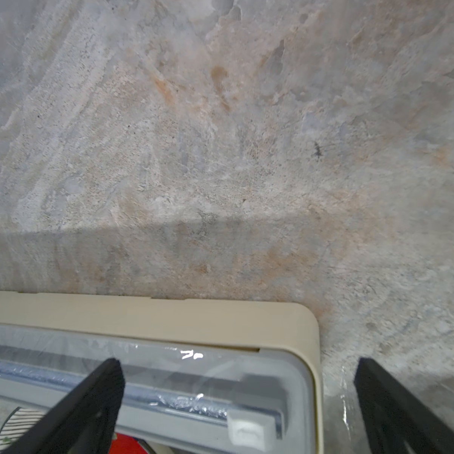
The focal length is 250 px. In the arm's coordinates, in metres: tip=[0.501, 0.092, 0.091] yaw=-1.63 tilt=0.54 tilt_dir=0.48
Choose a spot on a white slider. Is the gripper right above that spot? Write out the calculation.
White slider: at (247, 430)
Going straight down, the gripper lands at: (255, 355)
Gap right in the image ≈ -0.001 m
Gap up in the image ≈ -0.025 m
Image right, in the arm's axes = (cos(yaw), sin(yaw)) = (cos(-1.63), sin(-1.63)) = (-0.059, -0.998)
Image up, in the arm's axes = (-sin(yaw), cos(yaw)) = (0.998, -0.059)
Move = gap right * image right + gap up * image up = -0.001 * (-0.059, -0.998) + (-0.025) * (0.998, -0.059) = (-0.025, 0.002) m
Goal = tip + move = (0.501, 0.092) + (-0.025, 0.002) = (0.476, 0.094) m
Length of the move = sqrt((-0.025)^2 + 0.002^2) = 0.025 m
Lined up (within 0.02 m)? 0.025 >= 0.02, so no
